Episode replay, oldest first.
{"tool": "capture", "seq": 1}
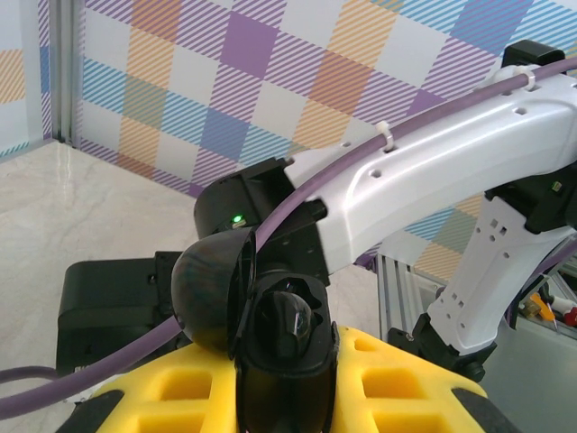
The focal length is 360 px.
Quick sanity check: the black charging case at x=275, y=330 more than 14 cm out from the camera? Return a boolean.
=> False
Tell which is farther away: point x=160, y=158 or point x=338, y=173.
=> Point x=160, y=158
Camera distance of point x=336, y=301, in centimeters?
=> 61 cm
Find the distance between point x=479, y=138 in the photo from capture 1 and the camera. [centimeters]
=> 19 cm
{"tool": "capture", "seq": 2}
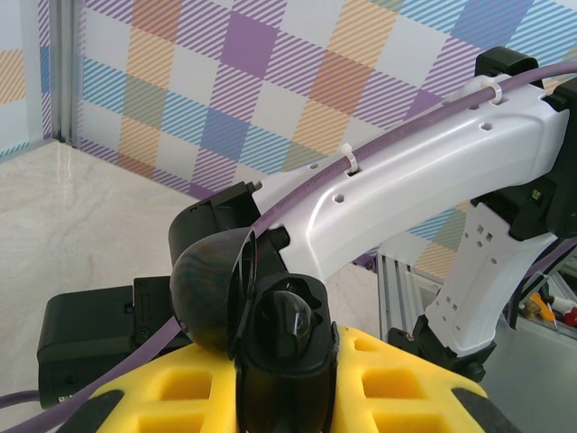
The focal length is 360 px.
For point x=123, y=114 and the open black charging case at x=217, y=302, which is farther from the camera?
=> Point x=123, y=114
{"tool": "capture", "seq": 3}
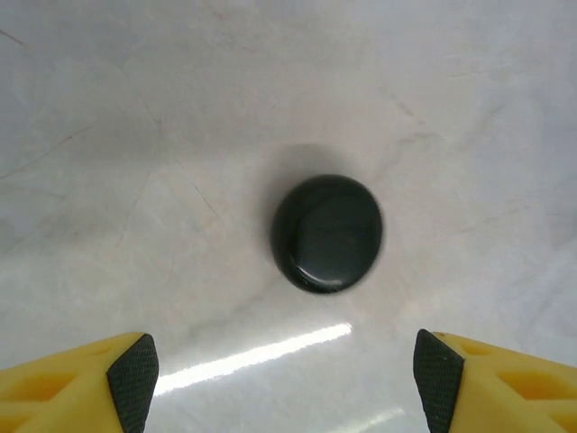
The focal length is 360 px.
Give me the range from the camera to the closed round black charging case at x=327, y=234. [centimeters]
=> 14 cm
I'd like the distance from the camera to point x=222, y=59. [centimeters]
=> 13 cm
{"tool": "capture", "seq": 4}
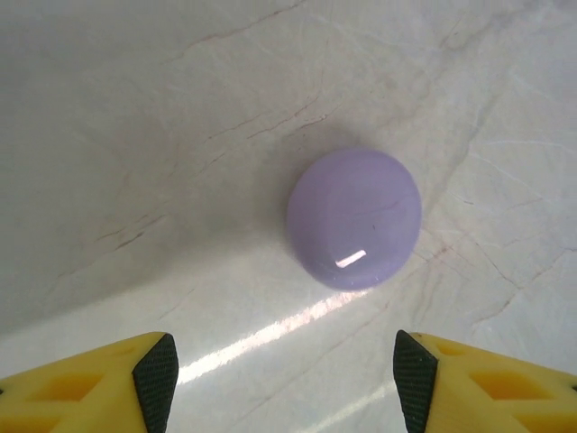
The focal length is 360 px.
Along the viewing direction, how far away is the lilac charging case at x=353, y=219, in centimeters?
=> 13 cm
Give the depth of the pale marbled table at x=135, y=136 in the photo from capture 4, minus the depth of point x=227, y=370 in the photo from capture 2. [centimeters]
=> 4 cm
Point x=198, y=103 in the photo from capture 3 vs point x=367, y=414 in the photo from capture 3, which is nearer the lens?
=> Point x=198, y=103 in the photo from capture 3
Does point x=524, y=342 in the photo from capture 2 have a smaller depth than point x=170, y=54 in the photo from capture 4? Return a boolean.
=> False
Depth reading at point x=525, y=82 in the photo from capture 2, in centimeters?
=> 21 cm
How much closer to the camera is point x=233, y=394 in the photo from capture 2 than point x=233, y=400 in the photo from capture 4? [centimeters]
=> 7 cm
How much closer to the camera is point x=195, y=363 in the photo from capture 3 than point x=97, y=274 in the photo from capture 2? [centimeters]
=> 35 cm
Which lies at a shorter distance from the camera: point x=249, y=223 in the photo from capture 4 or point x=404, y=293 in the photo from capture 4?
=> Point x=249, y=223 in the photo from capture 4
